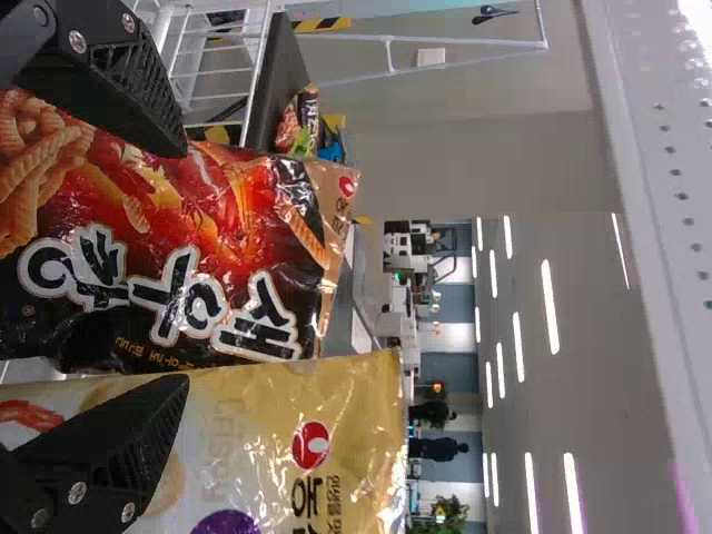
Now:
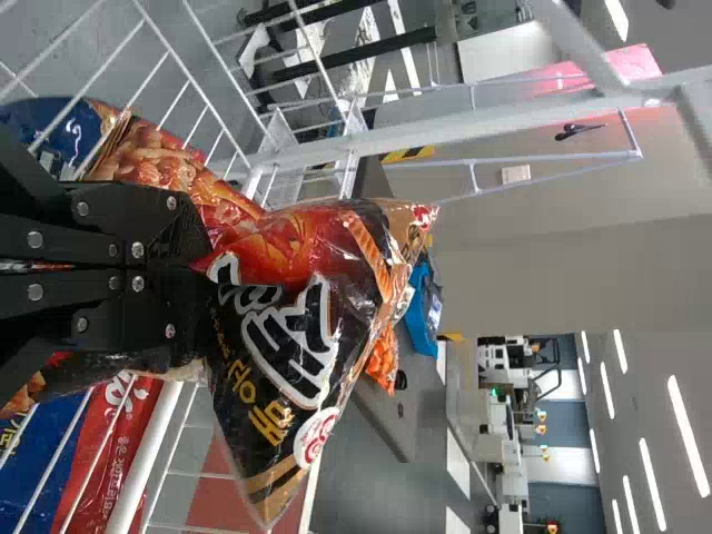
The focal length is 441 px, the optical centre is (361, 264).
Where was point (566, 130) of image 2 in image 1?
[483, 13]
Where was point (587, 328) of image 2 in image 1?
[483, 214]
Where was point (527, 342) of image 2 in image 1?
[429, 230]
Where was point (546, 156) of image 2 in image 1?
[462, 40]
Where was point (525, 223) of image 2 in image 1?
[436, 108]
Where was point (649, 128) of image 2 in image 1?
[558, 20]
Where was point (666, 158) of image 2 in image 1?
[568, 53]
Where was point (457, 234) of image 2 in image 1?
[370, 116]
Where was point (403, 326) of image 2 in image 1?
hidden
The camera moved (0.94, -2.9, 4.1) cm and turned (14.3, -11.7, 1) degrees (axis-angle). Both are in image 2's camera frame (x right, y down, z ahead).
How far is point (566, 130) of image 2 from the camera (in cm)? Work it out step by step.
Match in image 1: (483, 13)
Lens distortion: small
Without the rotation = (483, 13) rotated by (-14.3, 11.7, -1) degrees = (565, 128)
Shift in y = 128 - 130 = -2 px, too small to triangulate
Depth ≈ 179.6 cm
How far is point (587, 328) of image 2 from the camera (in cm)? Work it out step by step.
Match in image 1: (483, 214)
Lens distortion: small
Without the rotation = (483, 214) rotated by (-14.3, 11.7, -1) degrees = (588, 322)
Shift in y = 322 - 328 = -6 px, too small to triangulate
Depth ≈ 208.0 cm
